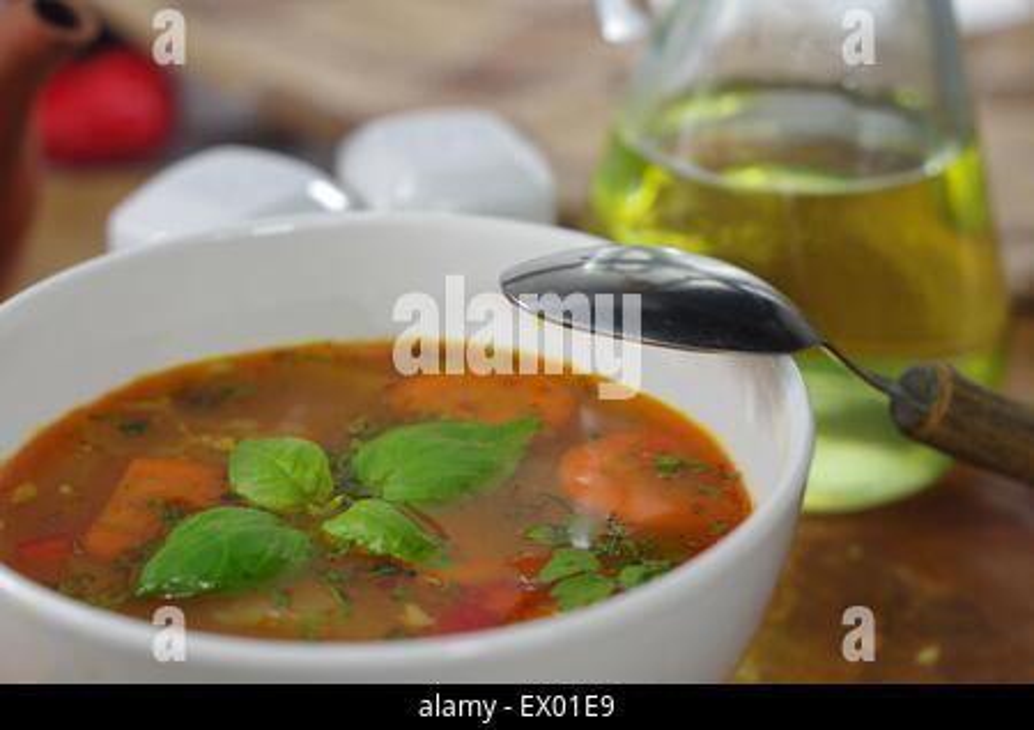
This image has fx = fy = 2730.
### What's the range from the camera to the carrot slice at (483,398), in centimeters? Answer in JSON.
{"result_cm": 51.6}

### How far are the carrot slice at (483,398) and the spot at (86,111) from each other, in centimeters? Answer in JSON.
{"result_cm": 26.9}

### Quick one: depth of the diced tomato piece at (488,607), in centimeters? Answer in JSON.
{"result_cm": 44.6}

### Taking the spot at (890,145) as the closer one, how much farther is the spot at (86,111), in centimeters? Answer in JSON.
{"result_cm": 16.3}

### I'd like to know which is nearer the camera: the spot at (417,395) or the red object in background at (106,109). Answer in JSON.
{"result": "spot at (417,395)"}

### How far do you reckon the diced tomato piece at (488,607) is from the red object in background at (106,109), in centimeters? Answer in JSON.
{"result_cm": 34.0}

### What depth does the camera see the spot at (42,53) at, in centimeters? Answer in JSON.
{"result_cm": 62.0}

